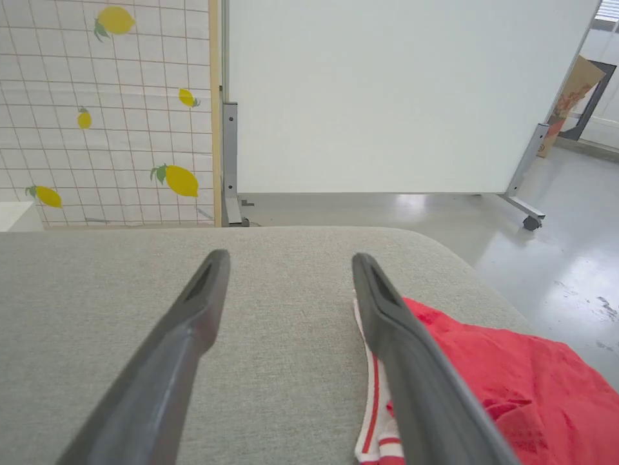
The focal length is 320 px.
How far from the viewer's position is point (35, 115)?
64.6cm

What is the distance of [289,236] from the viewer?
39.7 cm

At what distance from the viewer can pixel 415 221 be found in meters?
1.25

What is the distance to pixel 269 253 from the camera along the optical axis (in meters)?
0.36

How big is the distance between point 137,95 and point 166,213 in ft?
1.02

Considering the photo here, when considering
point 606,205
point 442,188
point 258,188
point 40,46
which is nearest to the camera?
point 40,46

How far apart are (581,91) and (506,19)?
168.0cm

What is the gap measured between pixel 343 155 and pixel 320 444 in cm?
98.9

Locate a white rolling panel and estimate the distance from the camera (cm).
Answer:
(396, 97), 102.8 cm

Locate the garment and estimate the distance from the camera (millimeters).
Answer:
(518,374), 241 millimeters

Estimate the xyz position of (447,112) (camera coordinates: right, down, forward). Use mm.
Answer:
(463, -400, 1102)

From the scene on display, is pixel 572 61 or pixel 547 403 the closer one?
pixel 547 403

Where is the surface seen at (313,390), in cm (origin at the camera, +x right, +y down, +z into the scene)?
(0.3, 11.1, 22.4)

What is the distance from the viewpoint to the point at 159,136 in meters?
0.74

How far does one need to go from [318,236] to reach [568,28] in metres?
1.22

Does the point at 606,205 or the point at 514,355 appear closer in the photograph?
the point at 514,355

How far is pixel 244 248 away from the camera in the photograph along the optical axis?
357mm

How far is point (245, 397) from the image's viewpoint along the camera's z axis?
210 millimetres

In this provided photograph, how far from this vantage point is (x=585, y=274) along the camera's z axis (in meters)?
1.10
